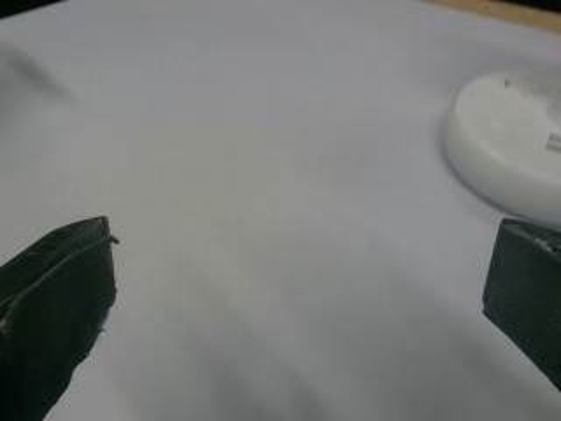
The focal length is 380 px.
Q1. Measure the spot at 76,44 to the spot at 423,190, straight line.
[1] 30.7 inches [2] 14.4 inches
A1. [2] 14.4 inches

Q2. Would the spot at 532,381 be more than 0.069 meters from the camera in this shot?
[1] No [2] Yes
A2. [2] Yes

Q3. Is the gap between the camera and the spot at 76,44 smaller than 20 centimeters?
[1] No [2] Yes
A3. [1] No

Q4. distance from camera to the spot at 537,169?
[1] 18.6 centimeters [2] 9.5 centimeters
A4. [1] 18.6 centimeters

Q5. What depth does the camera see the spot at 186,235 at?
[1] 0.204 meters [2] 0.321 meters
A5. [1] 0.204 meters

